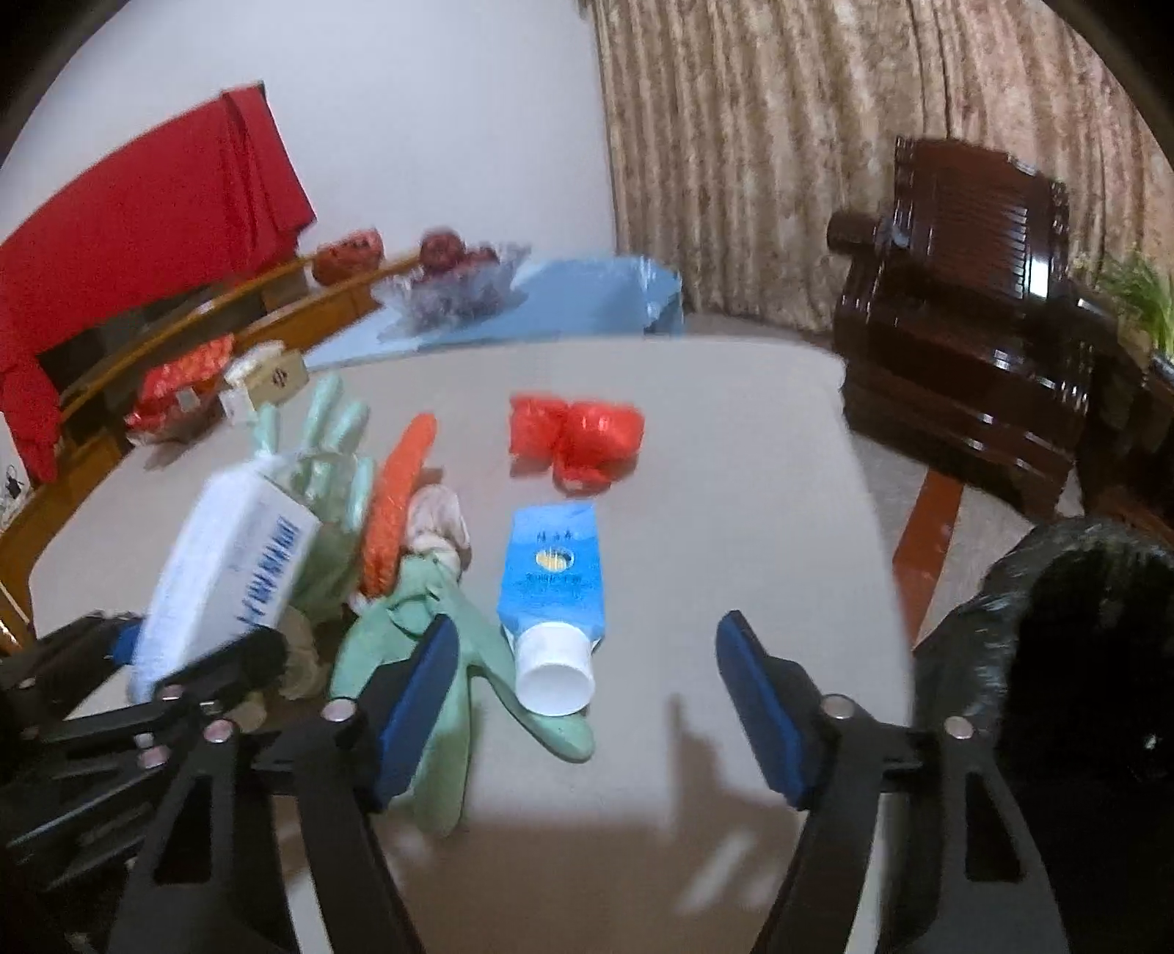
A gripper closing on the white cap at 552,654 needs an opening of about 25 mm.
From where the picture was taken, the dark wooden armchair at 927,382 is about 878 mm away.
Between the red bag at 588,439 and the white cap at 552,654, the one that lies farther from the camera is the red bag.
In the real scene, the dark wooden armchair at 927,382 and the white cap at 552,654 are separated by 1195 mm, point to point.
